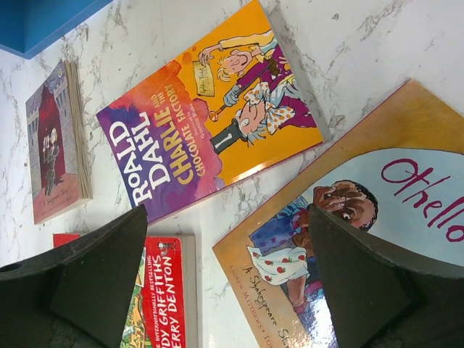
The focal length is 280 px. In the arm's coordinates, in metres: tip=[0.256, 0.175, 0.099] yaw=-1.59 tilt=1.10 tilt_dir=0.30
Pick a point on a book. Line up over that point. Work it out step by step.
Book: at (221, 114)
Spot straight below the gripper: (282, 214)
Error right in the image ~ -0.046 m
Error up in the image ~ 0.084 m
Image right, in the arm's axes = (cos(yaw), sin(yaw)) = (cos(-1.59), sin(-1.59)) = (-0.019, -1.000)
Image up, in the arm's axes = (-sin(yaw), cos(yaw)) = (1.000, -0.019)
Move = error right * image right + error up * image up = -0.046 * (-0.019, -1.000) + 0.084 * (1.000, -0.019) = (0.085, 0.044) m
Target = tip + move = (0.256, 0.175) + (0.085, 0.044) = (0.341, 0.219) m
Distance to move = sqrt(0.085**2 + 0.044**2) = 0.096 m
Lined up to begin with (within 0.02 m)? 0.096 >= 0.02, so no
